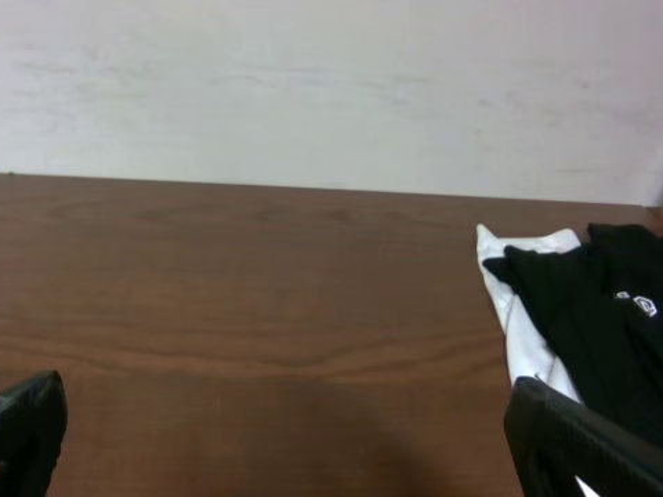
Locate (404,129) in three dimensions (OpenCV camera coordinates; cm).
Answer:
(8.8, -14.8, 56.7)

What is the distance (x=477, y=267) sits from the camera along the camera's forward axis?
1.588ft

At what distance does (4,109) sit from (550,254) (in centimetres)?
64.2

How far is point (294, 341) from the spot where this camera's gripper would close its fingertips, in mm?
262

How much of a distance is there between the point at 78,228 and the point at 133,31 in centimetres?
22.9

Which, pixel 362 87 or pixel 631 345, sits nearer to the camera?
pixel 631 345

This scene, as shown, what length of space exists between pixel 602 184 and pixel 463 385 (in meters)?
0.446

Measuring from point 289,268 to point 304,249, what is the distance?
0.041 metres

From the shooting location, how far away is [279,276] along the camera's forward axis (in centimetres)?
42.7

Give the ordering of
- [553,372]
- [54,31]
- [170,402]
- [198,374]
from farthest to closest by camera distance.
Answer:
1. [54,31]
2. [553,372]
3. [198,374]
4. [170,402]

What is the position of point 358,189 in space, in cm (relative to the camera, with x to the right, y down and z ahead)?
(3.4, -7.9, 60.7)

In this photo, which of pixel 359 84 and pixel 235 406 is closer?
pixel 235 406

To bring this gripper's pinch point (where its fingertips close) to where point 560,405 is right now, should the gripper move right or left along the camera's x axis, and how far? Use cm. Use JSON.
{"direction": "right", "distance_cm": 5.0}

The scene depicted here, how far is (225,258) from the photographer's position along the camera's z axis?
0.441 metres

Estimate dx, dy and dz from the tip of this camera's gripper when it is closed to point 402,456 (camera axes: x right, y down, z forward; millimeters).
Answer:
(53, 93, 185)

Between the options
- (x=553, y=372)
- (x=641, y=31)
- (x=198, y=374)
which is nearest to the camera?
(x=198, y=374)

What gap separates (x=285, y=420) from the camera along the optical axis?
0.289 meters

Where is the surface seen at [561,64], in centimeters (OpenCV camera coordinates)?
(26.7, -21.6, 54.8)

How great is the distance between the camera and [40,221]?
0.459 meters

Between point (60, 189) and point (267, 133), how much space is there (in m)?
0.270

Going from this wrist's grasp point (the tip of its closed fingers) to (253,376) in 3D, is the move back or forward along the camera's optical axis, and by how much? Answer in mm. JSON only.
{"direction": "forward", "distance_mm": 223}

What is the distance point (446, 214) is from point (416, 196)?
0.058 m

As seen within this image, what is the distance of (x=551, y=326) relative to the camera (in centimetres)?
37.7

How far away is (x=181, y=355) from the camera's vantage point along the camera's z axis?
0.323 metres

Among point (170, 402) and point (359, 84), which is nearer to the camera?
point (170, 402)

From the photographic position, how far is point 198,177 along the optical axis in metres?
0.573

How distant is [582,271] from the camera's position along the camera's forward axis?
1.468 feet
